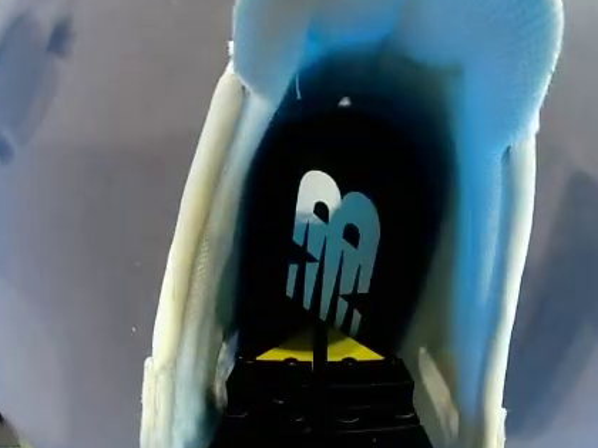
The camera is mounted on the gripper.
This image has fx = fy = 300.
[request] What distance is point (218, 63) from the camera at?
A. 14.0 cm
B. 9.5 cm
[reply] A
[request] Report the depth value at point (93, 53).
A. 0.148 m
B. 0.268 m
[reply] A
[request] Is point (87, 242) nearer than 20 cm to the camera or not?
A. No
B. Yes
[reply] B
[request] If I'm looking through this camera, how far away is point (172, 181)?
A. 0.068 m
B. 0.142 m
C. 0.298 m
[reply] B
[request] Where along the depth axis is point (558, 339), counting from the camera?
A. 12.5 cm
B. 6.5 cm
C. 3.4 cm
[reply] A
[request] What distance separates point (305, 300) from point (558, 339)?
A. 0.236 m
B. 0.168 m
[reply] B
